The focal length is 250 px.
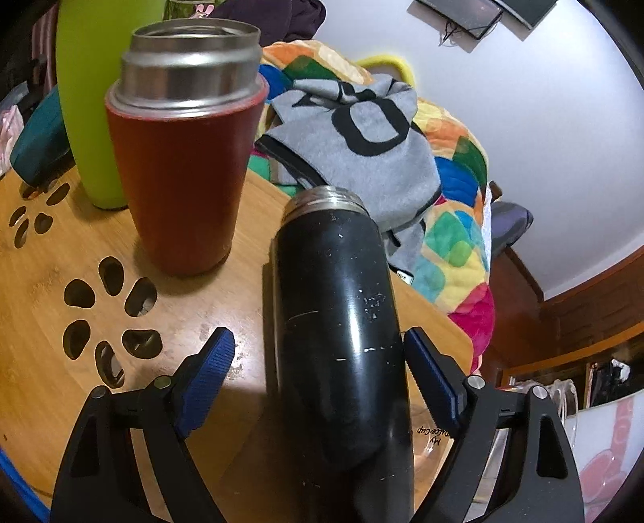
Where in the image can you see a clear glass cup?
[426,448]

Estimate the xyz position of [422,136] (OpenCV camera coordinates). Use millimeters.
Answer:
(192, -236, 376)

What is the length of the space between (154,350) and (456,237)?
0.450 metres

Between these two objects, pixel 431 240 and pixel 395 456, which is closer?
pixel 395 456

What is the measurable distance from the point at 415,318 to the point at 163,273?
0.191 meters

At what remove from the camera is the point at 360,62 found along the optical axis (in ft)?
3.698

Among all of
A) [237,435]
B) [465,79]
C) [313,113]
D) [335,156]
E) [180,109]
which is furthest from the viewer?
[465,79]

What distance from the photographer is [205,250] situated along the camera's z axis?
0.388ft

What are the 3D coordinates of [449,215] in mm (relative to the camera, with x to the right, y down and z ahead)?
(248, -98, 410)

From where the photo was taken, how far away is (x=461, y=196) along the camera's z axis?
0.516 meters

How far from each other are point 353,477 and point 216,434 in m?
0.076

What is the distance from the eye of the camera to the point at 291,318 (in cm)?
11.0

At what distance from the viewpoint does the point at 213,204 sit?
0.303 ft

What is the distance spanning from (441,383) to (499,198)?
1.815 metres

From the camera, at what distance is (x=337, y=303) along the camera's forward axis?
0.103m

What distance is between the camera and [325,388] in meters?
0.091

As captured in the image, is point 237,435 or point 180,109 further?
point 237,435

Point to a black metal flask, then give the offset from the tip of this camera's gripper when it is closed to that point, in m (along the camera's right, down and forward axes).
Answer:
[338,342], offset (0.008, -0.006, -0.033)

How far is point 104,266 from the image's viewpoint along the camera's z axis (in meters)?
0.117
